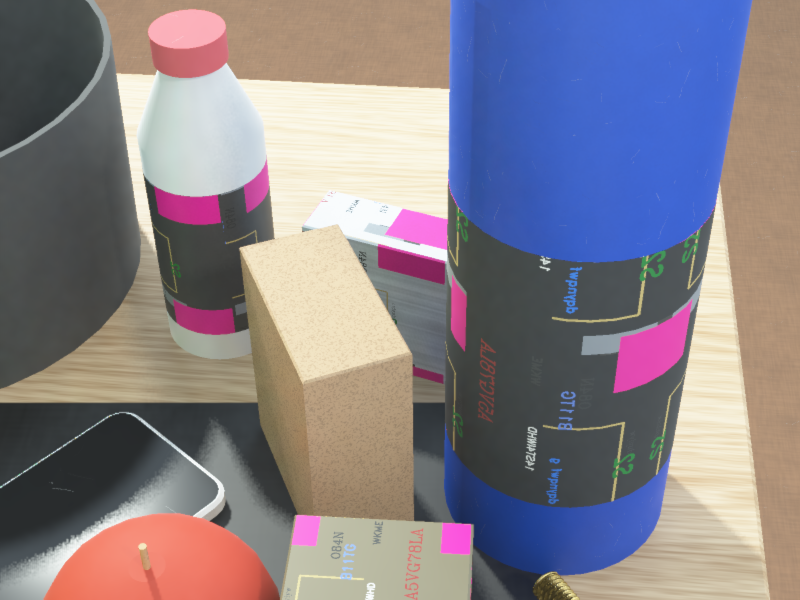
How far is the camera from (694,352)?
60.0 centimetres

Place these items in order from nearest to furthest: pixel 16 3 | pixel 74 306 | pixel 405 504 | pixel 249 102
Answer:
pixel 405 504 → pixel 249 102 → pixel 74 306 → pixel 16 3

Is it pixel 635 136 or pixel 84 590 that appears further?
pixel 84 590

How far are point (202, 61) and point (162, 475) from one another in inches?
6.52

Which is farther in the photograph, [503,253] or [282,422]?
[282,422]

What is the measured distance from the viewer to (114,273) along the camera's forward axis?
61.5 centimetres

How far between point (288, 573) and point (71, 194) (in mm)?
218

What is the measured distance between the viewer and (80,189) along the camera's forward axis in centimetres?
56.8

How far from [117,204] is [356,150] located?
0.530 feet

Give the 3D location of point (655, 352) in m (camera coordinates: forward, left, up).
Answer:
(0.441, -0.084, -0.017)

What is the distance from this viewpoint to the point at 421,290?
1.822ft

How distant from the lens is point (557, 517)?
0.486 m

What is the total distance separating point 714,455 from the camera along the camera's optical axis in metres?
0.554

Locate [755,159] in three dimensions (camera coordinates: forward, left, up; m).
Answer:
(2.126, -0.567, 0.224)

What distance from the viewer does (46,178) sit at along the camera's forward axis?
0.545m

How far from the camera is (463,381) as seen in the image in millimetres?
471

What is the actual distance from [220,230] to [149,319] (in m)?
0.089
